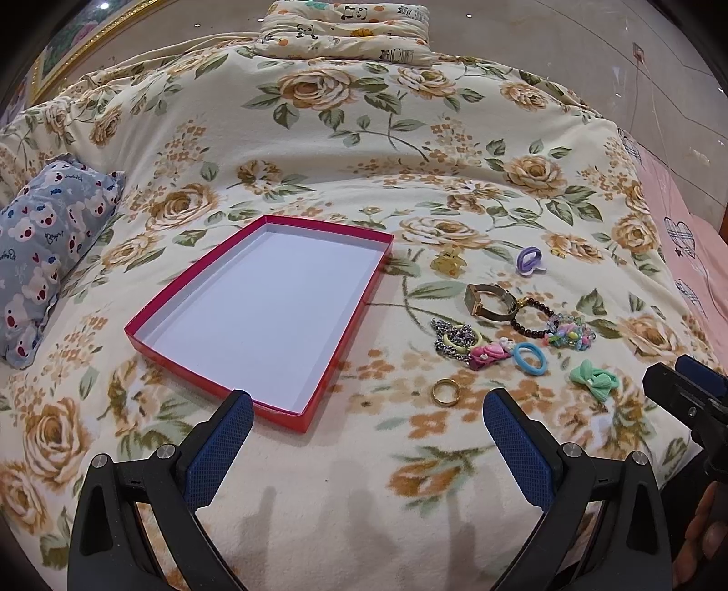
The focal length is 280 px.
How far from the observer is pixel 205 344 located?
0.783 feet

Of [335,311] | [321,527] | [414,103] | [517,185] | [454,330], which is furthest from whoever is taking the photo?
[517,185]

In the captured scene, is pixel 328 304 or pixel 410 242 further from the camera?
pixel 410 242

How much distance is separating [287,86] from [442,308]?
57.4cm

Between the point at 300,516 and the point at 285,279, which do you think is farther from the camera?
the point at 285,279

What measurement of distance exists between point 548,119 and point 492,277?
627 millimetres

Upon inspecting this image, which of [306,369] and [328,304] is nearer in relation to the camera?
[306,369]

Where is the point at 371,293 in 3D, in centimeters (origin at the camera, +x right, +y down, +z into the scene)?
(0.2, -2.0, 31.1)

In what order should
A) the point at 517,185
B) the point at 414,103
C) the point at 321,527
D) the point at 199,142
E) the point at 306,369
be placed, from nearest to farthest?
the point at 321,527
the point at 306,369
the point at 199,142
the point at 414,103
the point at 517,185

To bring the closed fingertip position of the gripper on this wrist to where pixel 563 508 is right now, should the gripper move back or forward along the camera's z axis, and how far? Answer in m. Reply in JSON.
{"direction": "back", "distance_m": 0.089}

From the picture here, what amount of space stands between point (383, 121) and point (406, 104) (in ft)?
0.24

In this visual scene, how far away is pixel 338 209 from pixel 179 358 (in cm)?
36.4

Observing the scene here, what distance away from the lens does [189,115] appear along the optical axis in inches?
16.58

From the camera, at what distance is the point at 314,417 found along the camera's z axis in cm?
19.5

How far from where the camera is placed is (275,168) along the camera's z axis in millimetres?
525

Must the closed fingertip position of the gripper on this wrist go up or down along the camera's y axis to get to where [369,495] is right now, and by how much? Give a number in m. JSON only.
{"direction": "down", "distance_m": 0.077}

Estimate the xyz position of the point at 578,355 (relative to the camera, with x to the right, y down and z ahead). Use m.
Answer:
(0.218, 0.046, 0.230)

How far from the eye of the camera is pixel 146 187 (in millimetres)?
458

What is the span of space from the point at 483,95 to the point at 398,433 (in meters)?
0.76

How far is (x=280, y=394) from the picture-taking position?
20.9cm

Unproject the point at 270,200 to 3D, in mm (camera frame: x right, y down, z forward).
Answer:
(-201, -228, 519)

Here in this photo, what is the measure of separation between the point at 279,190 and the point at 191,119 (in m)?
0.30

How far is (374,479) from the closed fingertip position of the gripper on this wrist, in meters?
0.07

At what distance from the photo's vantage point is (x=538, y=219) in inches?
20.15

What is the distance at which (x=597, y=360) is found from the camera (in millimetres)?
222

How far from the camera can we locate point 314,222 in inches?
15.60

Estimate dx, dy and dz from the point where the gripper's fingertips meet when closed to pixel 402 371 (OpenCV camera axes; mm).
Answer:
(28, 14, 96)
